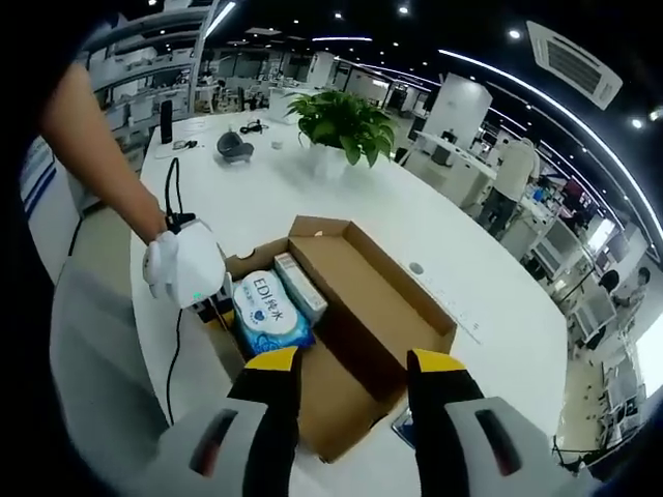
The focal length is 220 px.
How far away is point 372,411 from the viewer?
0.244 metres

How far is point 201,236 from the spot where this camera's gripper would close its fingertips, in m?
0.178

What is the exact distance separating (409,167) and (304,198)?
3.495 metres

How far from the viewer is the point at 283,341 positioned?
0.261 metres

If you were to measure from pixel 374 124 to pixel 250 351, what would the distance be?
2.147 ft

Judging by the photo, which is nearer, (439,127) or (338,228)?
(338,228)

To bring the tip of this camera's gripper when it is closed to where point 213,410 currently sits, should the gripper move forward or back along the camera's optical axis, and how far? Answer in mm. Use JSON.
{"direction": "back", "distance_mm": 78}

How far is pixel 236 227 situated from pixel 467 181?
306.9cm

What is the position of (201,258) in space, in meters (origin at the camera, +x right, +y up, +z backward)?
(-0.137, -0.005, -0.171)

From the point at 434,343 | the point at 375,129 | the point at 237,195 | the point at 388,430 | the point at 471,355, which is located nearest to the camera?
the point at 388,430

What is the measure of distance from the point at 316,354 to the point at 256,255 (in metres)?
0.178

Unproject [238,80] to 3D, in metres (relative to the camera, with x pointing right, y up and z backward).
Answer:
(-2.774, 4.373, -3.692)

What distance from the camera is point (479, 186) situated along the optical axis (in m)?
2.658

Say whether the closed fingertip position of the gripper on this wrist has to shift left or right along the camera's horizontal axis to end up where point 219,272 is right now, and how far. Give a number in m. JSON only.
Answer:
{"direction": "left", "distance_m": 0.139}

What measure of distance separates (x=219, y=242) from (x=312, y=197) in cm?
30.5

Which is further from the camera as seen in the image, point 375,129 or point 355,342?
point 375,129

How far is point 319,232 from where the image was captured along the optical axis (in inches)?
15.69

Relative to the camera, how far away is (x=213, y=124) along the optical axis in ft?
3.073

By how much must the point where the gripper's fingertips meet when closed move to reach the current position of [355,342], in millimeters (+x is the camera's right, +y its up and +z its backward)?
(-1, -70, -160)

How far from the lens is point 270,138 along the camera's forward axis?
0.903 meters

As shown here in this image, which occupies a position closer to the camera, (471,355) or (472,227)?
(471,355)

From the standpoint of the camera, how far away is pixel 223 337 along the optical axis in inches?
10.96

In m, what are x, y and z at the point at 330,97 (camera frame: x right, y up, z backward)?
(-0.054, 0.476, -0.547)

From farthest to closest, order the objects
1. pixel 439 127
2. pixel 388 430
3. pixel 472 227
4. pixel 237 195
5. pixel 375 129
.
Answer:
pixel 439 127 > pixel 472 227 > pixel 375 129 > pixel 237 195 > pixel 388 430

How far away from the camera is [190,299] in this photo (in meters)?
0.162

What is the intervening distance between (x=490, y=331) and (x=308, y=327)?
0.447 m

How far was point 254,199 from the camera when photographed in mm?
534
